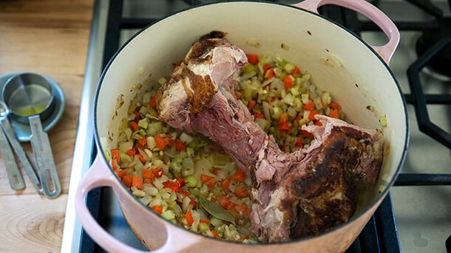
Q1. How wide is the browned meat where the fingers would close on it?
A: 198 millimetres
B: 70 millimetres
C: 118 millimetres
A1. C

